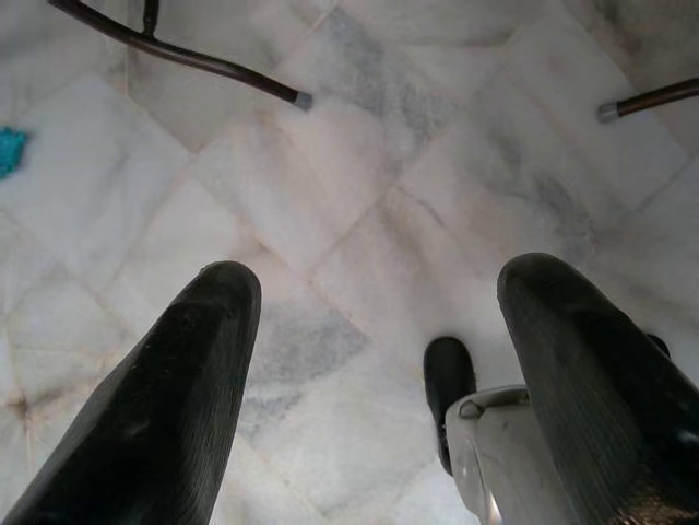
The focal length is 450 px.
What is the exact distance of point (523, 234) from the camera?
0.641 m

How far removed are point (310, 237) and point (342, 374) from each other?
20.8 centimetres

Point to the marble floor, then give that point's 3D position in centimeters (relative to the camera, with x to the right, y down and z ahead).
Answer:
(360, 198), at (1.1, -9.7, 67.0)

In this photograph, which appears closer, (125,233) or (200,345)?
(200,345)

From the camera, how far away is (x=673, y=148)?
0.631 m

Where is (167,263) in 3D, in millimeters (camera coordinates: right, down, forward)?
(-293, 0, 697)

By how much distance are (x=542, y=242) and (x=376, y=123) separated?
0.994 ft

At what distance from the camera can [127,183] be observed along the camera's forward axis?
0.719m

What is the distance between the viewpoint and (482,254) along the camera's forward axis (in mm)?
644

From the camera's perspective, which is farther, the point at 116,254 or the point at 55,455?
the point at 116,254

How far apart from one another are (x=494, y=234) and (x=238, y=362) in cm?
60.9

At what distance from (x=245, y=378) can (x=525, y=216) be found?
623mm

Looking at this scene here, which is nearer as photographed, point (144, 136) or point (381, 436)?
point (381, 436)

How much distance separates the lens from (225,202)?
693 millimetres

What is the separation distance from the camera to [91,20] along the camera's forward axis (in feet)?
1.743

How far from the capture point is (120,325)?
70.1 centimetres

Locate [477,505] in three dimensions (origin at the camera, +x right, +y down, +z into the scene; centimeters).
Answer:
(7.5, 14.7, 26.9)

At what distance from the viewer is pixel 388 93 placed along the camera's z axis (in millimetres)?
680
